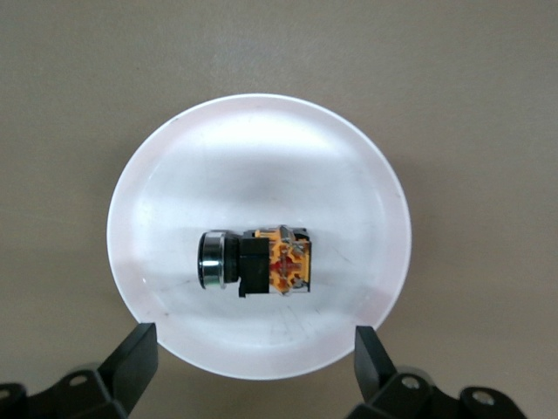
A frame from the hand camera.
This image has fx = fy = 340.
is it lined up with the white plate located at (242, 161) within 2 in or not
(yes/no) No
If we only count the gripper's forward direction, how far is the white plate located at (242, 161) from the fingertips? 2.2 in
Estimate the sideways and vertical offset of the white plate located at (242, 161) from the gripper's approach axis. Left: 0.5 in / up: 3.3 in
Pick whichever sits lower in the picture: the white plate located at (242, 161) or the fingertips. The fingertips
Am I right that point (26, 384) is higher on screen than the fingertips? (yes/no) No
